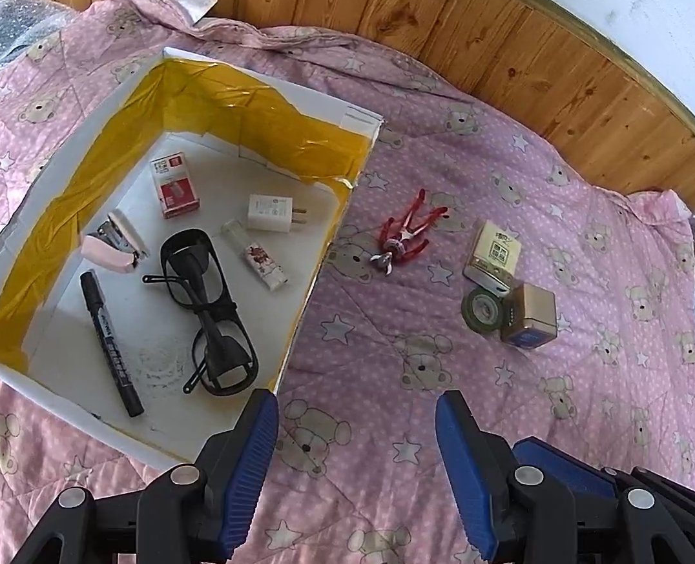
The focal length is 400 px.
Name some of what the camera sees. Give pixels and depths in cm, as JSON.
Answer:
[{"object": "pink stapler", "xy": [114, 245], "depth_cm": 31.3}, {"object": "red pack", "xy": [176, 184], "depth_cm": 35.8}, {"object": "quilt", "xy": [389, 555], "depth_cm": 27.5}, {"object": "green tape roll", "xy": [481, 306], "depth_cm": 40.7}, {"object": "white charger", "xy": [273, 212], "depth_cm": 36.6}, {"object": "gold cube", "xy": [532, 313], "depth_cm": 37.1}]

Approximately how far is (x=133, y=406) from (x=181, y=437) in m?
0.046

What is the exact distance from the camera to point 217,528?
0.064 metres

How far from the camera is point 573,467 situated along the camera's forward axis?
0.140 metres

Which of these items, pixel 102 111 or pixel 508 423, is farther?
pixel 508 423

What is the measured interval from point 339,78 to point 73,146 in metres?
0.351

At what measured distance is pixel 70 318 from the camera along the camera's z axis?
28.7 centimetres

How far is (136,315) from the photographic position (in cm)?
31.0

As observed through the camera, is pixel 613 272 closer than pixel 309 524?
No

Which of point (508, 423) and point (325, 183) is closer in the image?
point (508, 423)

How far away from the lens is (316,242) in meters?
0.386

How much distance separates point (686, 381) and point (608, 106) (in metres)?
0.456

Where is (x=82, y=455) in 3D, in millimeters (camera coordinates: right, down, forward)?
(-218, 139, 247)

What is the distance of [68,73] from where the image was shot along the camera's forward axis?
0.381m

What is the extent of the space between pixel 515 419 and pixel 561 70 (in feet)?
1.492

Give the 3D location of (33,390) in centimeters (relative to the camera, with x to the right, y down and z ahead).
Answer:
(-17.7, 5.9, 16.5)

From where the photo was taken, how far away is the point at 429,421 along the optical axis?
0.341m

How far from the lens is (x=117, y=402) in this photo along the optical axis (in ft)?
0.898
